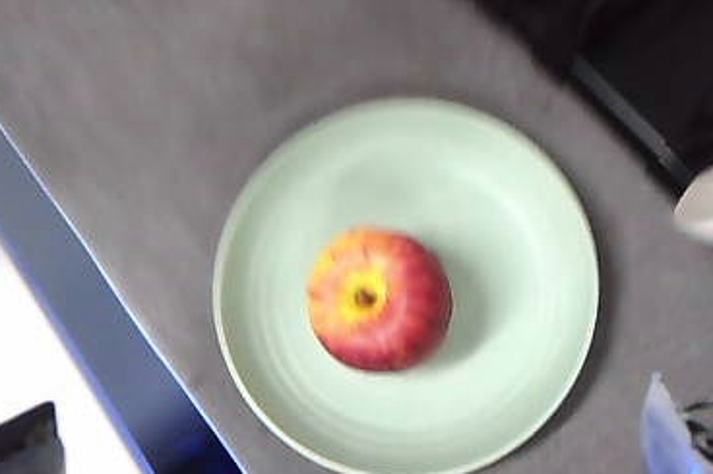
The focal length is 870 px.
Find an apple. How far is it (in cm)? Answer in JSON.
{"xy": [376, 289], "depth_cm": 41.0}
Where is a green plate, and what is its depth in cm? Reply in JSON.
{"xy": [429, 169], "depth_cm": 48.6}
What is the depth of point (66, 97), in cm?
53.2
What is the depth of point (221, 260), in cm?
46.5
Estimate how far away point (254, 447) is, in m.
0.46
